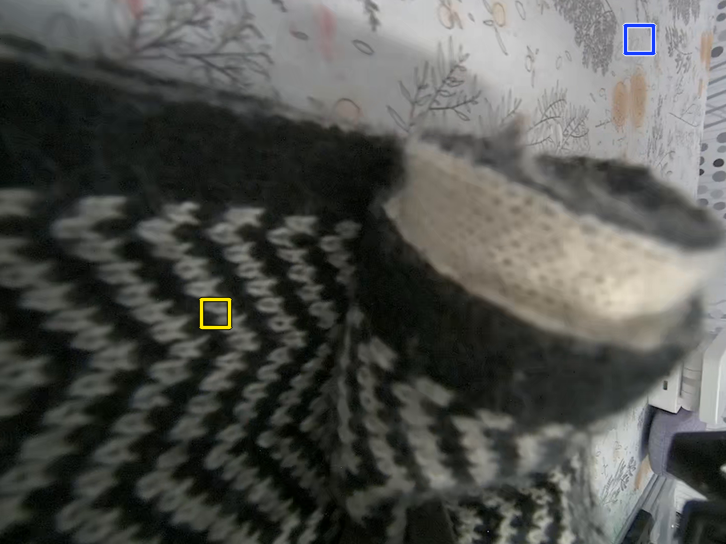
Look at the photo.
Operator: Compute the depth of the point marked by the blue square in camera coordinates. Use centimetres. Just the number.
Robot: 22.7
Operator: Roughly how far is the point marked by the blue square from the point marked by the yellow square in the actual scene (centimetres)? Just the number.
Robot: 31.9
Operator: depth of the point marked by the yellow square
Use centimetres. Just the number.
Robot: 6.9
